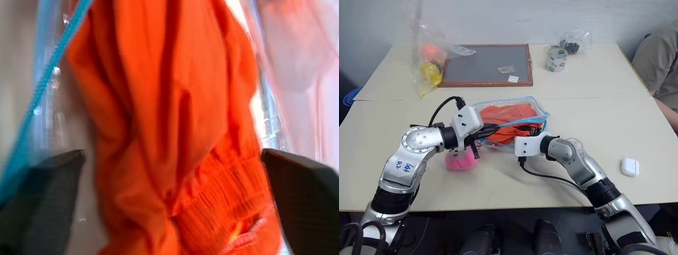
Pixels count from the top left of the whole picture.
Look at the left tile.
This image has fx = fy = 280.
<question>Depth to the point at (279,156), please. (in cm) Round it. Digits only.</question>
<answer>9</answer>
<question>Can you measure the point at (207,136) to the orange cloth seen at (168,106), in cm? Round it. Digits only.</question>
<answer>2</answer>
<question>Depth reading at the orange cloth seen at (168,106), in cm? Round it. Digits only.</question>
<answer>10</answer>
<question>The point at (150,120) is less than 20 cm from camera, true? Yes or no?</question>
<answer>Yes.</answer>
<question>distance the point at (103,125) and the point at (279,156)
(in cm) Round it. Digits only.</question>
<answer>6</answer>
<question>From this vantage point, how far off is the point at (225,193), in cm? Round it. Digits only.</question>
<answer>13</answer>
